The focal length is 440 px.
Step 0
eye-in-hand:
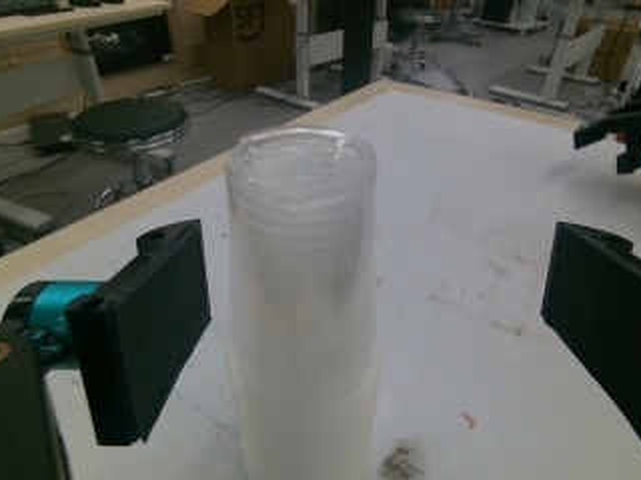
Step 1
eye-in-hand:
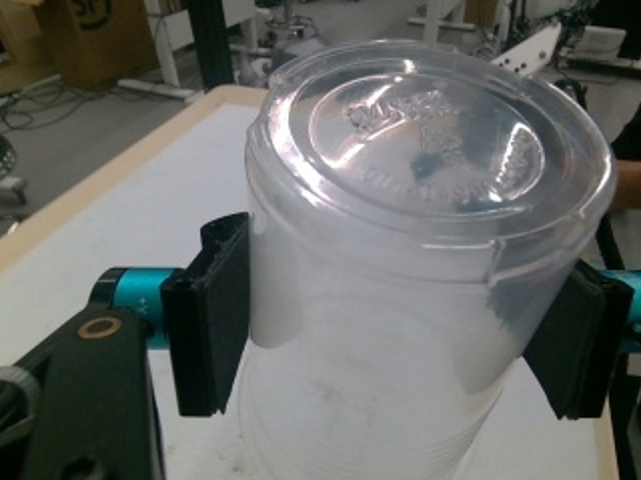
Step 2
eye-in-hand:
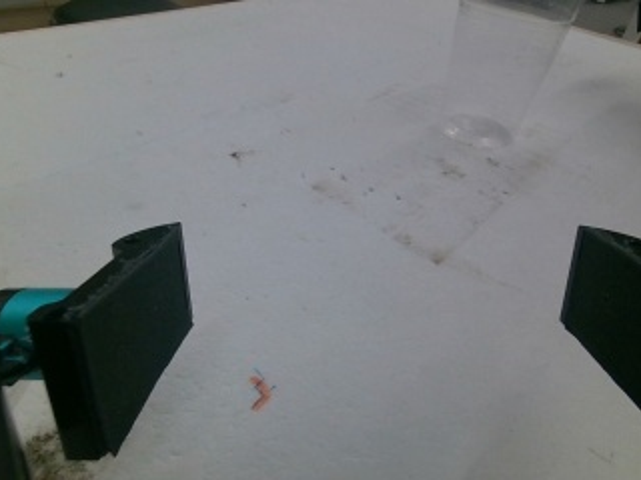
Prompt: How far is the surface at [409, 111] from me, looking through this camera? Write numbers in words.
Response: One foot.

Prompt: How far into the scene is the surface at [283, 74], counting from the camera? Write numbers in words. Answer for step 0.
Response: Nine feet.

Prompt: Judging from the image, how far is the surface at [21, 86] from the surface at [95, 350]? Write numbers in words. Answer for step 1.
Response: Ten feet.

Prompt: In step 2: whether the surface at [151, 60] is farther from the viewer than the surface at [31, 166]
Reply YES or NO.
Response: YES.

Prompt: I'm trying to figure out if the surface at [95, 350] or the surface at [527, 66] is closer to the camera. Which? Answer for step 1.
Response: The surface at [95, 350].

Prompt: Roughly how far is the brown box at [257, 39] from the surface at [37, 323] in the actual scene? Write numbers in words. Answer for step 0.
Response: Nine feet.

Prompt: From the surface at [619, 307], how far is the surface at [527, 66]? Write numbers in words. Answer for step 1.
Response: One foot.

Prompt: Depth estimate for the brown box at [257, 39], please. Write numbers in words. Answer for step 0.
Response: Eight feet.

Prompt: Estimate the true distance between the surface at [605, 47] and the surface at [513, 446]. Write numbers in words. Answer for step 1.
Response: Ten feet.

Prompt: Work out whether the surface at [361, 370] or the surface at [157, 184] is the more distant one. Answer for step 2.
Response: The surface at [157, 184].

